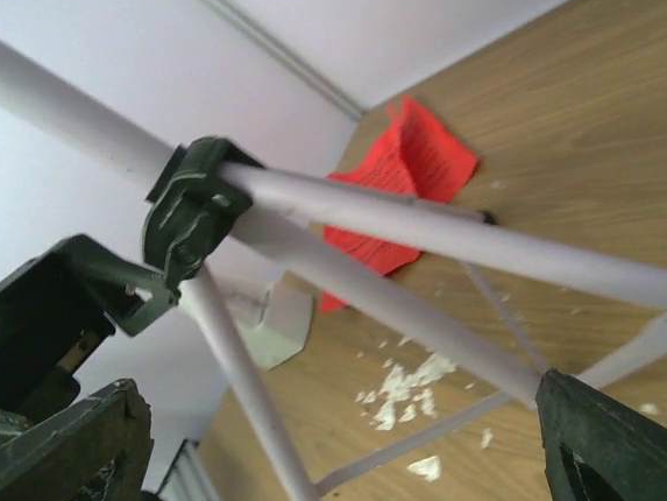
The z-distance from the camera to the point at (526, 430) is 30 centimetres.
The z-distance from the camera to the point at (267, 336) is 62 centimetres.
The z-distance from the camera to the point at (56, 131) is 16 centimetres.
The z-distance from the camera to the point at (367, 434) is 43 centimetres.
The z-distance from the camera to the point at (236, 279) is 64 centimetres.
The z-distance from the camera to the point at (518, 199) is 42 centimetres.
